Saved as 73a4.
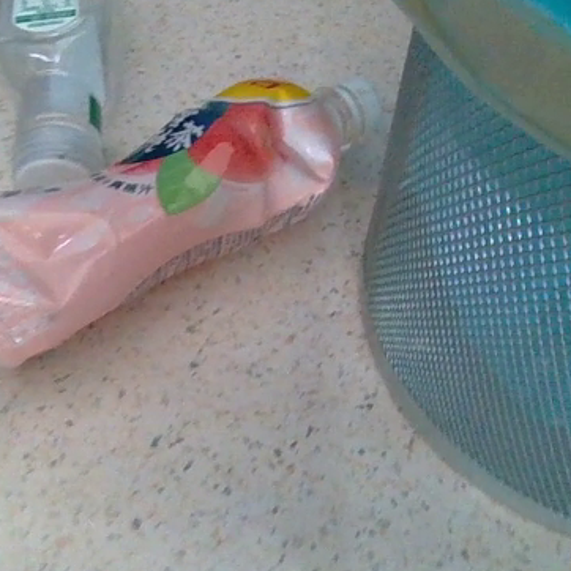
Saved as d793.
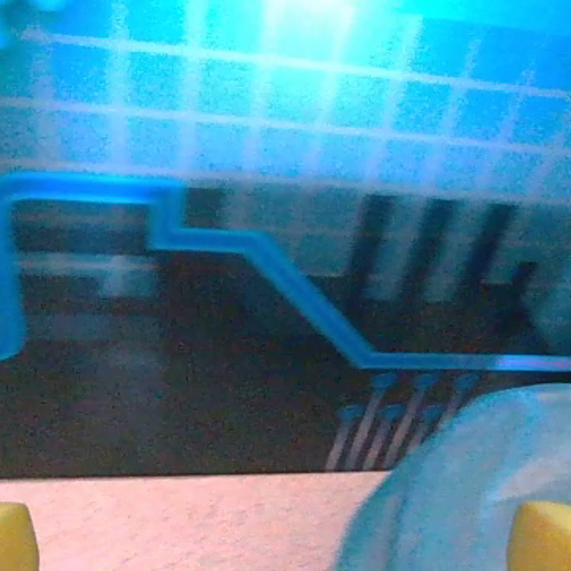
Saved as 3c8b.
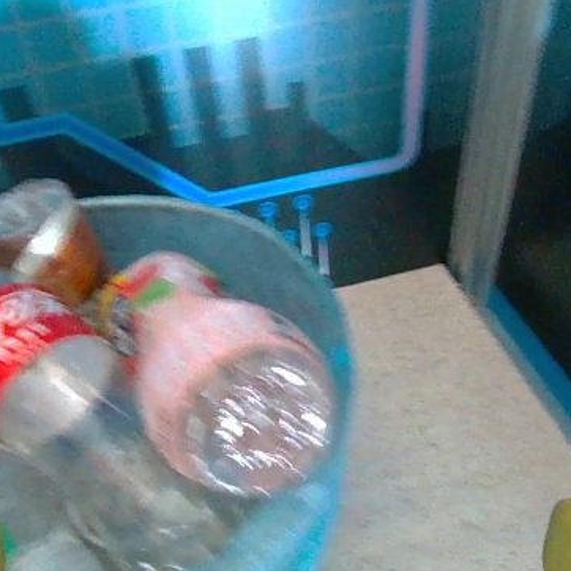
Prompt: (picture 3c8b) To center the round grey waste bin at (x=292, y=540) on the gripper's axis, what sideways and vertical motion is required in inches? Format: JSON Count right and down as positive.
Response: {"right_in": 0.3, "down_in": 3.7}

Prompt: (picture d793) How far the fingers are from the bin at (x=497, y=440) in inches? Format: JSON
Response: {"result_in": 8.4}

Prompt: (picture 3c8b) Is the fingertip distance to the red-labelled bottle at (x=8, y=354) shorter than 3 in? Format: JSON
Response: {"result": false}

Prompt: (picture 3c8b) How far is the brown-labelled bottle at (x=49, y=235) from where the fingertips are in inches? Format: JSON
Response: {"result_in": 10.3}

